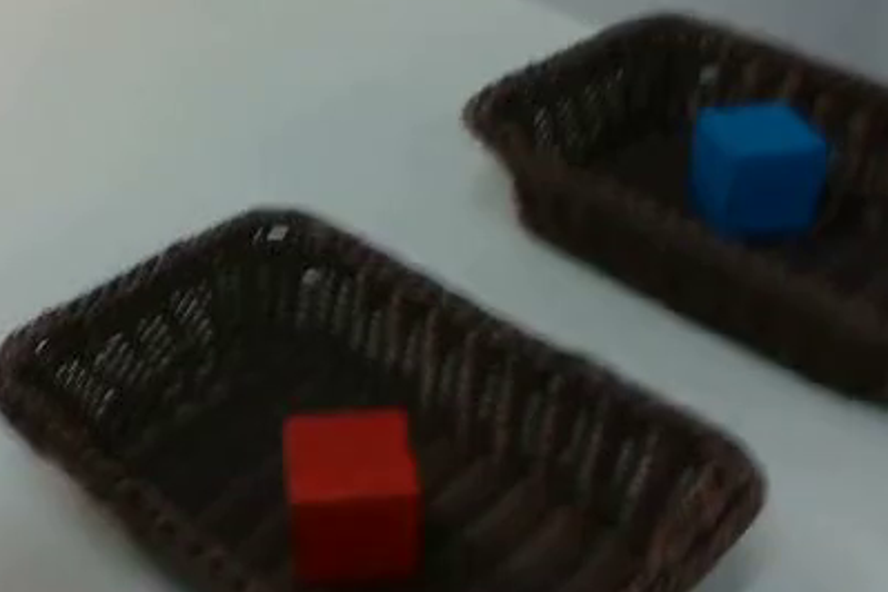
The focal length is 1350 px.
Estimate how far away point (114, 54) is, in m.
0.941
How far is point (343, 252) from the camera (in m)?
0.639
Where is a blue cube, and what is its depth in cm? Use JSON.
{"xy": [760, 161], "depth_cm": 67.7}
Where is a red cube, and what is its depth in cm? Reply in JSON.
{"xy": [350, 468], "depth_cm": 52.3}
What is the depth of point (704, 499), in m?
0.510
